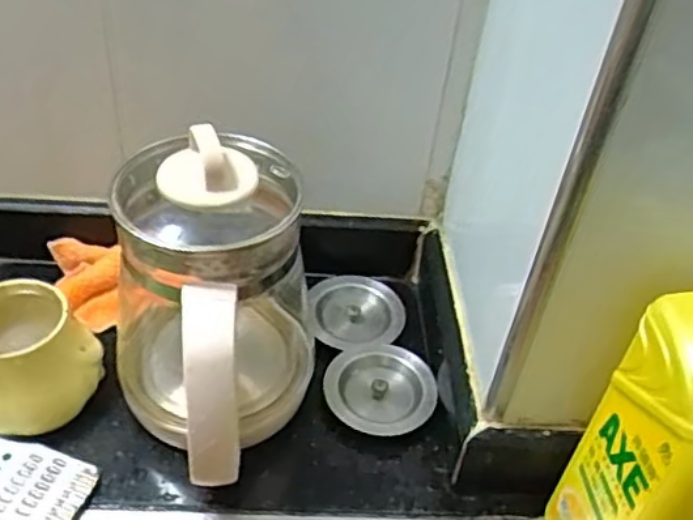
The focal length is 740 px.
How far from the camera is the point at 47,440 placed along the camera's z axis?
0.508m

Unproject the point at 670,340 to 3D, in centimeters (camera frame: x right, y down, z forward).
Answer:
(15.7, 3.9, 35.8)

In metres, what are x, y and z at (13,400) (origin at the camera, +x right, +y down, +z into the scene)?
(-0.217, 0.092, 0.483)

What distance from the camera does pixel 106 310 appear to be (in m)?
0.607

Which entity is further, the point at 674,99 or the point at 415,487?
the point at 415,487

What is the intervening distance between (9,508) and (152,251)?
20.4cm

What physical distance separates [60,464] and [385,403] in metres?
0.233

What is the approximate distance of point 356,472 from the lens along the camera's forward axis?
526 mm

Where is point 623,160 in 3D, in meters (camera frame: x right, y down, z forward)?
(0.164, -0.059, 0.438)

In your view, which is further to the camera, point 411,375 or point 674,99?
point 411,375

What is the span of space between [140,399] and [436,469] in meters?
0.214

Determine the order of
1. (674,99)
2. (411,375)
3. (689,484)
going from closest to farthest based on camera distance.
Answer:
(689,484), (674,99), (411,375)

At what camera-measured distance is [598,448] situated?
419mm

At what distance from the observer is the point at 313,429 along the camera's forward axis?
0.548m

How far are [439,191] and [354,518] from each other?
0.273 m

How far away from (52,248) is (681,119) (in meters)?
0.489

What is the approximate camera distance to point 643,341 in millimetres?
376

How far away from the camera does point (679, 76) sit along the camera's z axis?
1.213 feet

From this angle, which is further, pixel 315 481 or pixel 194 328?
pixel 315 481

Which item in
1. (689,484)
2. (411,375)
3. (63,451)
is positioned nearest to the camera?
(689,484)

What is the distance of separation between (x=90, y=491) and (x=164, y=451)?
2.17 inches

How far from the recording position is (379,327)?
620 millimetres

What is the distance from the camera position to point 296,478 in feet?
1.703
